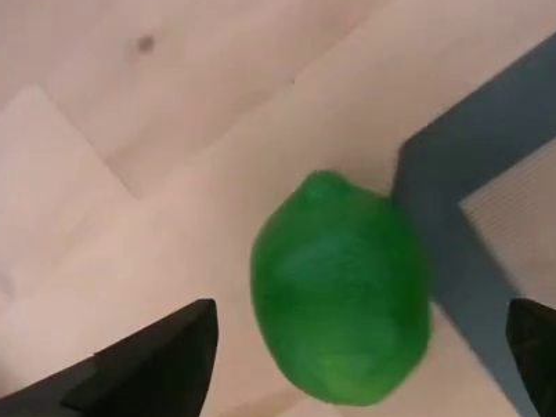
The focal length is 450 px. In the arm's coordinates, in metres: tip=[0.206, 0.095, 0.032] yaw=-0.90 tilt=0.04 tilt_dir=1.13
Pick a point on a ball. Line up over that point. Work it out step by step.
Ball: pixel (342, 286)
Going straight down, the gripper lands at: (360, 318)
Gap right in the picture ≈ -0.004 m
Gap up in the picture ≈ 0.007 m
Picture right, in the arm's axes = (cos(yaw), sin(yaw)) = (cos(-0.90), sin(-0.90)) = (0.622, -0.783)
Picture up, in the arm's axes = (-sin(yaw), cos(yaw)) = (0.783, 0.622)
Move = gap right × picture right + gap up × picture up = -0.004 × (0.622, -0.783) + 0.007 × (0.783, 0.622) = (0.003, 0.007) m
Target = tip + move = (0.206, 0.095) + (0.003, 0.007) = (0.209, 0.102) m
Length of the move = √(0.003² + 0.007²) = 0.008 m
Lined up before moving (within 0.02 m)? 0.008 < 0.02, so yes
